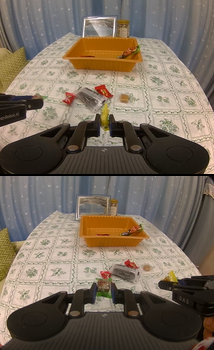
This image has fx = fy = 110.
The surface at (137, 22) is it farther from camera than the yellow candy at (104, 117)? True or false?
True
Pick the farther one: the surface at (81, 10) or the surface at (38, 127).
The surface at (81, 10)
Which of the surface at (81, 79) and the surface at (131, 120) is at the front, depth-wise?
The surface at (131, 120)
